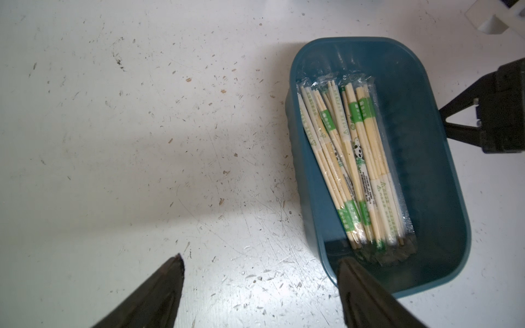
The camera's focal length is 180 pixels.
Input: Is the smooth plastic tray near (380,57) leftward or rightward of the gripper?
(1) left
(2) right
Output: 2
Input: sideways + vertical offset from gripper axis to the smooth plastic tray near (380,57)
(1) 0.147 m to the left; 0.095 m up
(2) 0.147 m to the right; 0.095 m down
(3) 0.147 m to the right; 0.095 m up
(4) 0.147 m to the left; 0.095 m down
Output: 3
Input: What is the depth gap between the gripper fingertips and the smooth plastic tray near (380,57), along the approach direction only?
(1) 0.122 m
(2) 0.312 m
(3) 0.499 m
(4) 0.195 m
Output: 4
